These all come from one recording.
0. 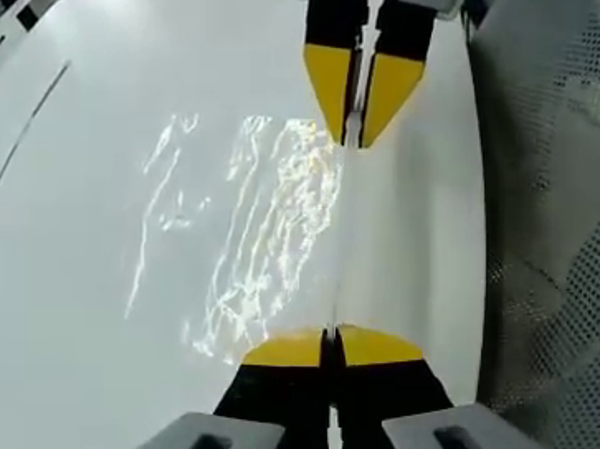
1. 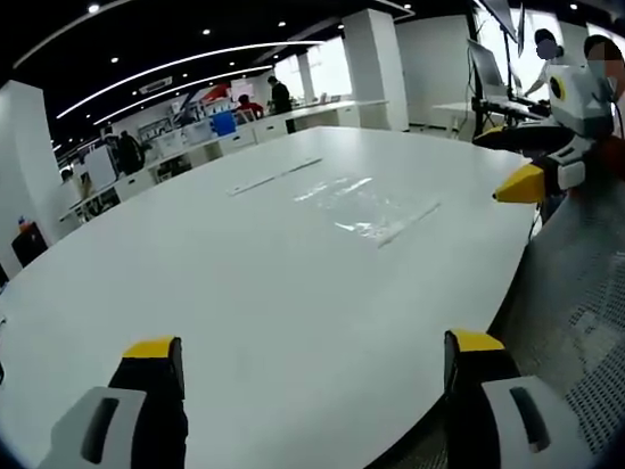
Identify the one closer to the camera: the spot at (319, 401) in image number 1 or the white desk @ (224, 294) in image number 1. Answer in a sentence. The nearer one is the spot at (319, 401) in image number 1.
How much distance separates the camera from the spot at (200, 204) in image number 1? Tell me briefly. Roughly 574 mm from the viewpoint.
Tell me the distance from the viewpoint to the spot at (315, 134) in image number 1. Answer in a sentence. The camera is 1132 mm from the spot at (315, 134) in image number 1.
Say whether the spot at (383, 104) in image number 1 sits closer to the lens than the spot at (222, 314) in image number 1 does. no
